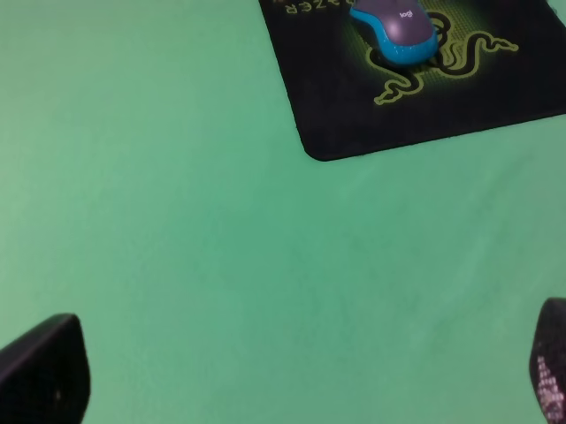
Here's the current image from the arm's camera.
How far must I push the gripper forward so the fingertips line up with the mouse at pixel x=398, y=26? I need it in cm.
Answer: That'd be 40 cm.
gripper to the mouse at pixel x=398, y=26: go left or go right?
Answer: Right, I think.
